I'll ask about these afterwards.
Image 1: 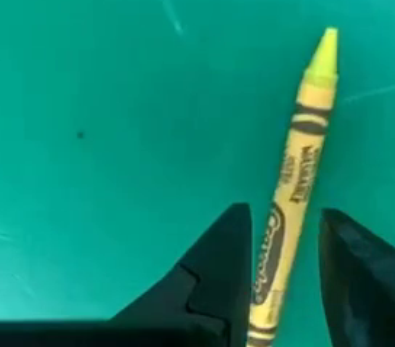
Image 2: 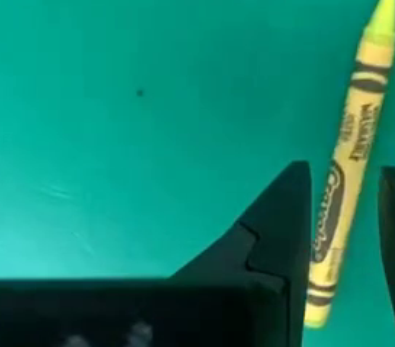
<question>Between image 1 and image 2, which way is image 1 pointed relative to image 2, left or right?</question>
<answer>Right</answer>
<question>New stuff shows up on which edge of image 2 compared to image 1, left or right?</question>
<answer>Left</answer>
